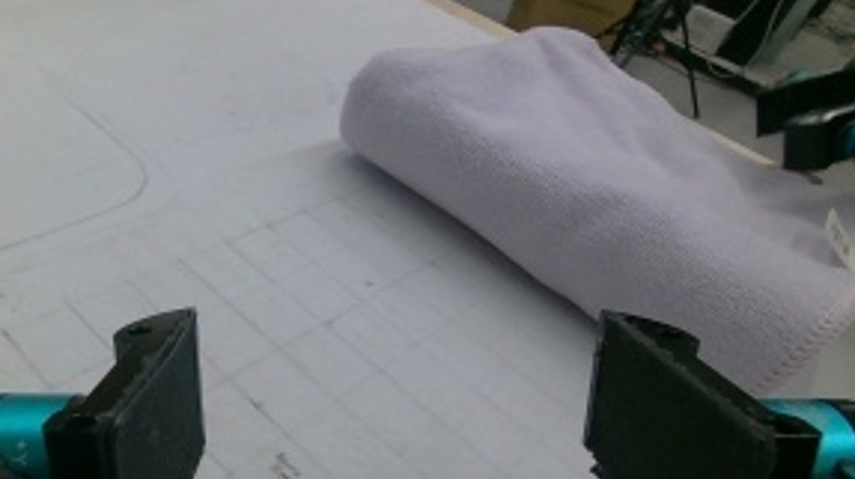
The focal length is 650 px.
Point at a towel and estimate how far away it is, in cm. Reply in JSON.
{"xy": [659, 227], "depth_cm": 20.7}
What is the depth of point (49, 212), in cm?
21.4
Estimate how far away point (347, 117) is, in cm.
26.5
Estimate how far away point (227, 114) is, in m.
0.29
